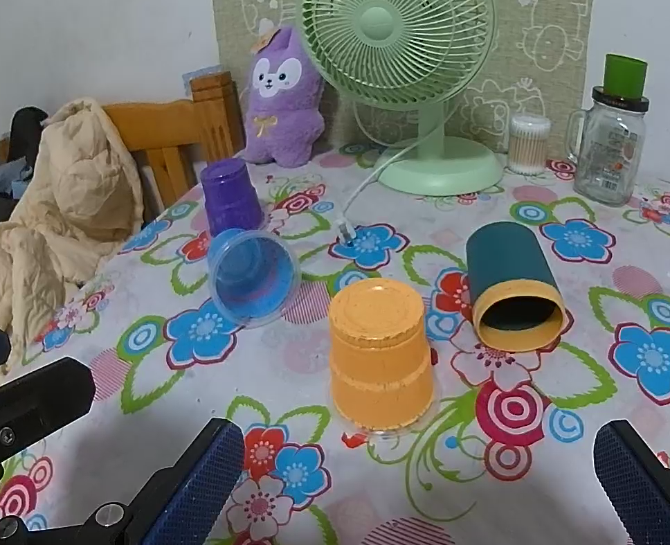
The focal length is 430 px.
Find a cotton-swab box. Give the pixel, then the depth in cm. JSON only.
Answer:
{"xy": [529, 143], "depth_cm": 50.6}

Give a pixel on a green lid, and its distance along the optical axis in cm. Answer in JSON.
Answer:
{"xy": [625, 77], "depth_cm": 36.2}

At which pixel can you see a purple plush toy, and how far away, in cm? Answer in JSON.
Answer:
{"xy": [284, 98], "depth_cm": 58.3}

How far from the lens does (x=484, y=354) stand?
0.29 metres

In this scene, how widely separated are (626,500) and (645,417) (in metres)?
0.21

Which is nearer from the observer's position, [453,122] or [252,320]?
[252,320]

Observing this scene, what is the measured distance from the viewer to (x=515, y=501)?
199 mm

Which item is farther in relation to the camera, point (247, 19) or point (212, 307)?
point (247, 19)

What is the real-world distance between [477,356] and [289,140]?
0.44 m

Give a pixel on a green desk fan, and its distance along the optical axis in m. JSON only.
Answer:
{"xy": [401, 57], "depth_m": 0.384}

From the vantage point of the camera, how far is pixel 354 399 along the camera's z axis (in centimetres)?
24.2

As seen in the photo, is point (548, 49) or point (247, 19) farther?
point (247, 19)

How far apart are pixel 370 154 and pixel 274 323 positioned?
1.228ft

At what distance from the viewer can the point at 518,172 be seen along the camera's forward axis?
1.757 feet

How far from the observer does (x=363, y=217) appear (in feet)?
1.57

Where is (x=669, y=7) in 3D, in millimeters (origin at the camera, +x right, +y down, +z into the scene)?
(434, -392, 368)

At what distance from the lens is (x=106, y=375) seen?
1.089ft

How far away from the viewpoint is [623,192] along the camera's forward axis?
0.42 metres

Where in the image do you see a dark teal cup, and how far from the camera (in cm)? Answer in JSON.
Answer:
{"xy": [512, 282], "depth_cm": 26.8}

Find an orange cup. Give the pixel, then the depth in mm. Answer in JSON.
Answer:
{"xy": [381, 361], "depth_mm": 224}

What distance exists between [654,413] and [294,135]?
559 millimetres

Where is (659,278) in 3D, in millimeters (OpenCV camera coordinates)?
(312, 0, 326)

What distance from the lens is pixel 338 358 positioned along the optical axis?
235 mm
